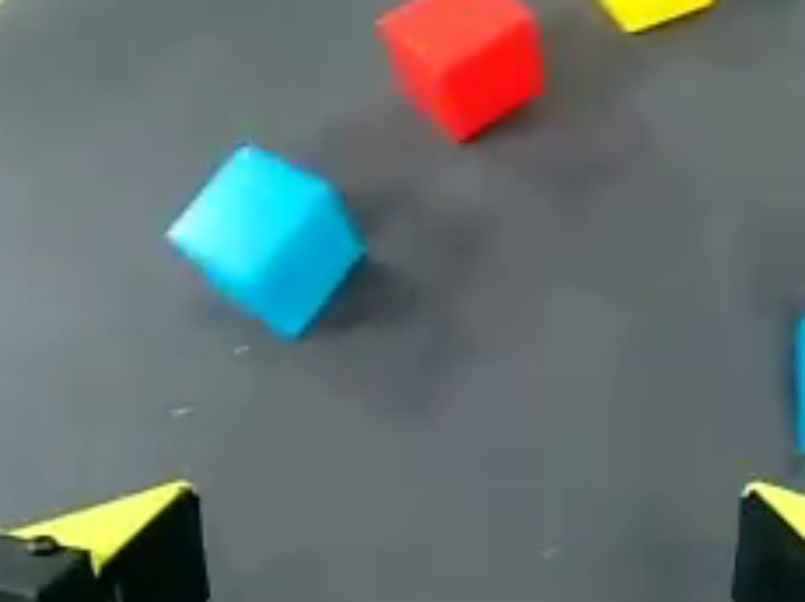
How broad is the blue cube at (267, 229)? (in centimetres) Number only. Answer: 4.1
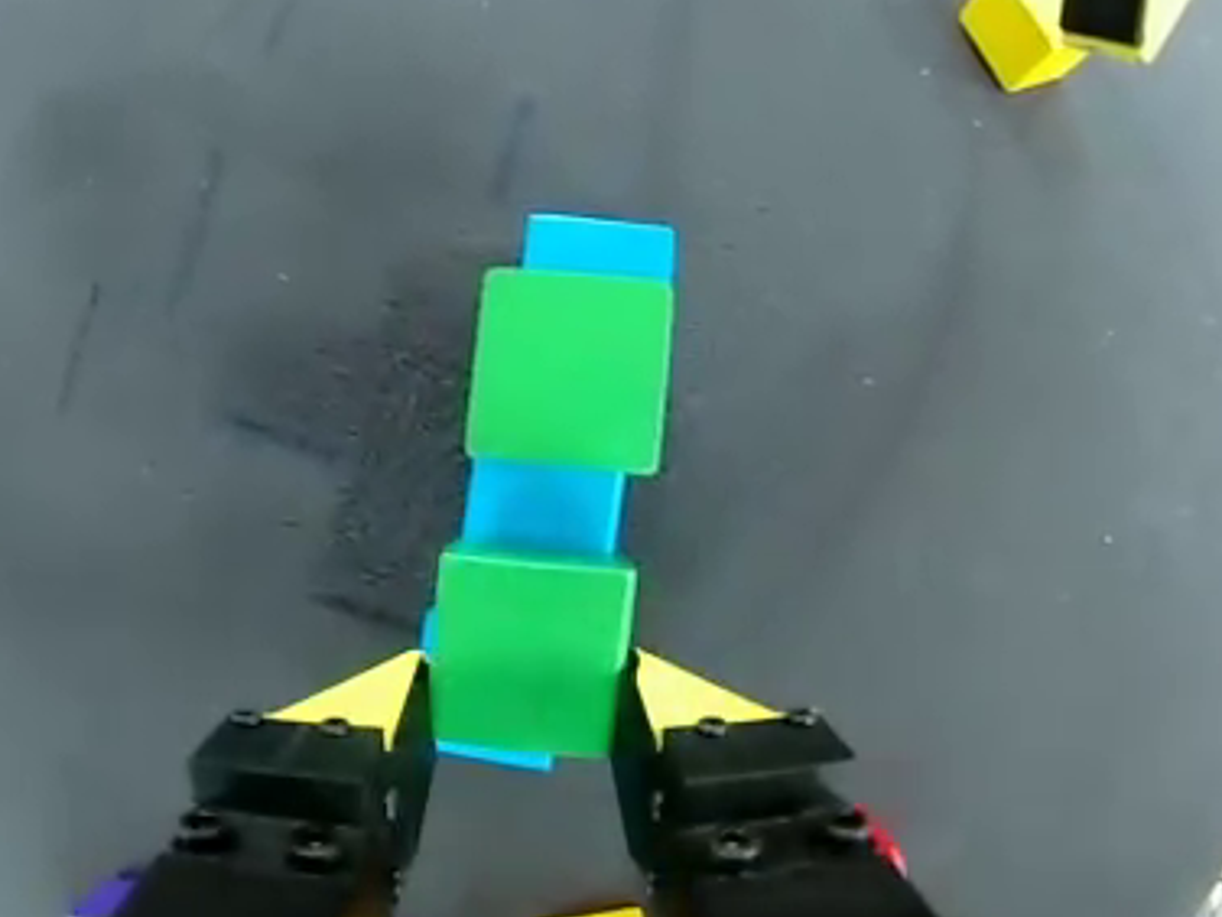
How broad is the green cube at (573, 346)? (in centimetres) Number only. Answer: 3.0
